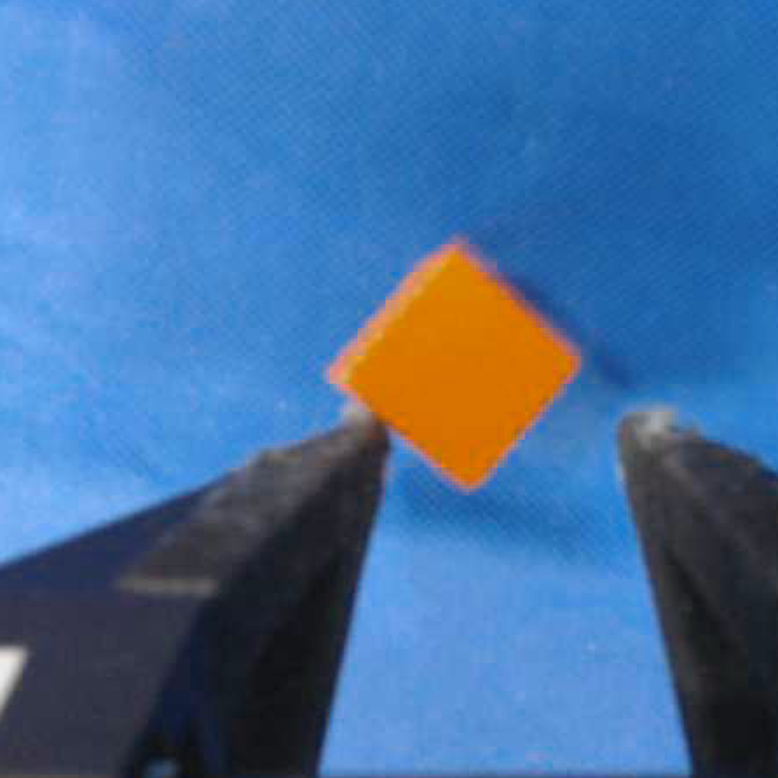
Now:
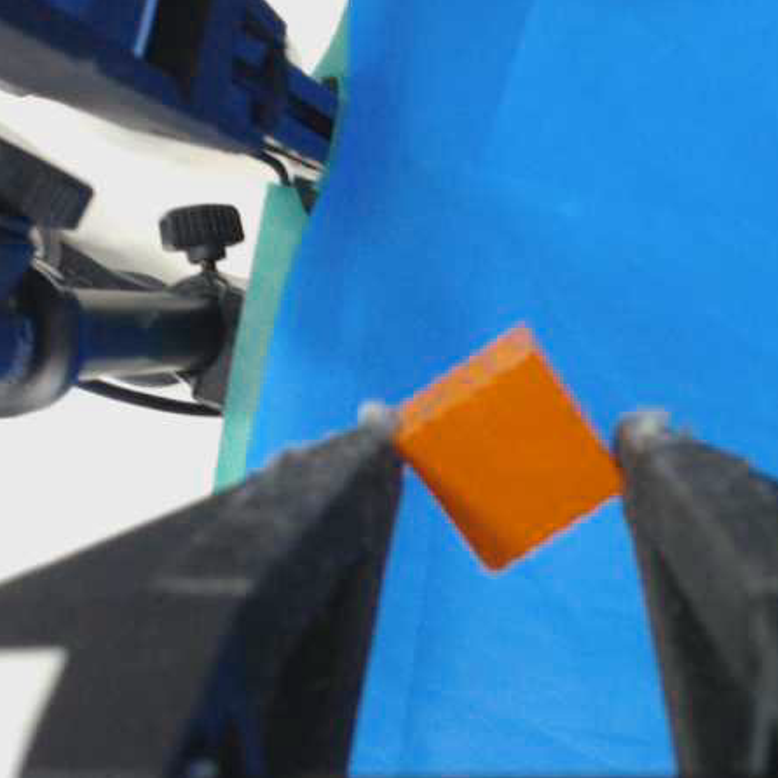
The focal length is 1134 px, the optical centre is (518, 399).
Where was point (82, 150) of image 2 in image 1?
out of view
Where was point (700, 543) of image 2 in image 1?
on the gripper
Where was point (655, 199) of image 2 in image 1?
out of view
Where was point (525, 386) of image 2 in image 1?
moved
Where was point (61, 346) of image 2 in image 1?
out of view
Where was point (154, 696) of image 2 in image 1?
on the gripper
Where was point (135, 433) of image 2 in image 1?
out of view
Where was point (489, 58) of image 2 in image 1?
out of view
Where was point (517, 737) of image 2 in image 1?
out of view
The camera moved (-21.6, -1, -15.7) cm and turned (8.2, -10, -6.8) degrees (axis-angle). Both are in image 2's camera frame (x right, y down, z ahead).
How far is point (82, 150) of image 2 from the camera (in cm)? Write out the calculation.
Same point in image 1: out of view, so can't triangulate
Depth by eye ≈ 43.3 cm
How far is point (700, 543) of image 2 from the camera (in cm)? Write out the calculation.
Same point in image 1: it moves with the camera, so can't triangulate
Depth by eye ≈ 10.8 cm
